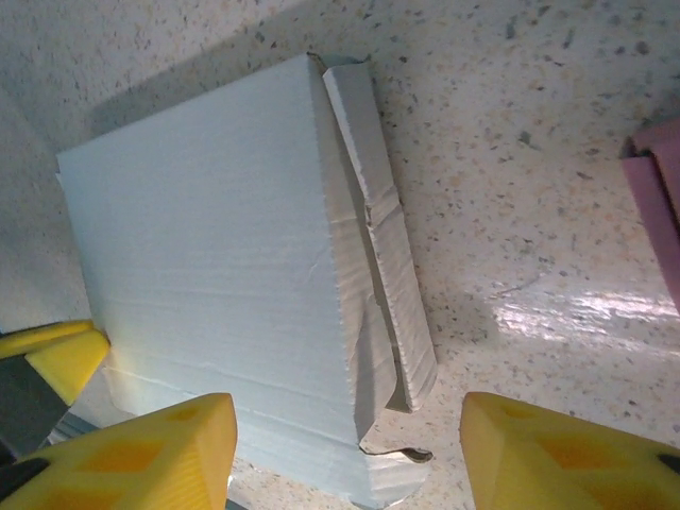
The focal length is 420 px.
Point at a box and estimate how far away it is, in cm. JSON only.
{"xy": [237, 217], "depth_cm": 15.7}
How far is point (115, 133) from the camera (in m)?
0.194
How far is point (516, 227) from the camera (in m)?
0.143
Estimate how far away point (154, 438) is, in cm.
7.2
